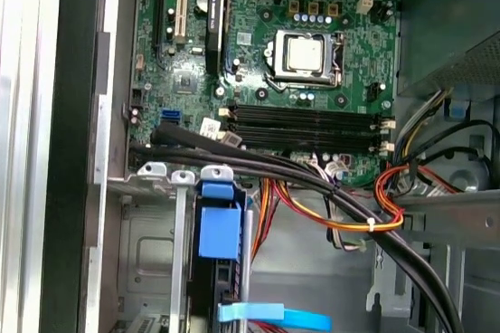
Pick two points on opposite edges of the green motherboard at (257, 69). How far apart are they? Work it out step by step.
Actual size ≈ 24.6 cm
Edges: (133, 69), (393, 69)
Size in the image = 393 - 133 = 260 px
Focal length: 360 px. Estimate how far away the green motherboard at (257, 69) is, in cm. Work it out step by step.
Distance = focal length × actual size / size in the image = 360 × 24.6 / 260 = 34.1 cm
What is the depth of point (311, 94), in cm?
32.8
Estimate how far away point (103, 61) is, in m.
0.18
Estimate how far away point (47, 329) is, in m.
0.17
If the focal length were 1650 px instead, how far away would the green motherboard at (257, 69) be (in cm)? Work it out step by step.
Distance = focal length × actual size / size in the image = 1650 × 24.6 / 260 = 156.1 cm
